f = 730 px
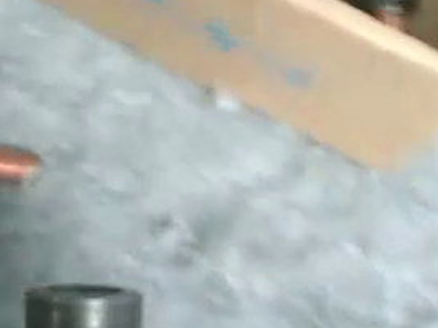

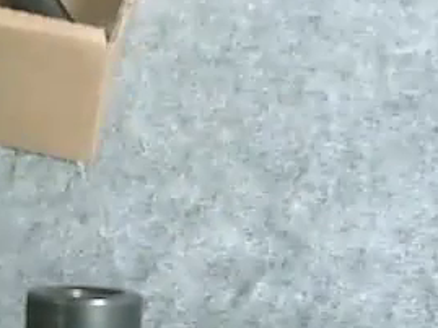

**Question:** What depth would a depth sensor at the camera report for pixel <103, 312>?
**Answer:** 11.3 cm.

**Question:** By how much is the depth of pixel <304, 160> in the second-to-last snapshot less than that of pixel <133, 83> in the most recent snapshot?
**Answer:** 4.5 cm.

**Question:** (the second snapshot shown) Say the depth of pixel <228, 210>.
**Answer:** 22.9 cm.

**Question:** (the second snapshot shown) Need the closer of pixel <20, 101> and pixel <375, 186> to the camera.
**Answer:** Pixel <20, 101>.

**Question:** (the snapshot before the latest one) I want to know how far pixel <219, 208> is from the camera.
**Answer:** 20.1 cm.

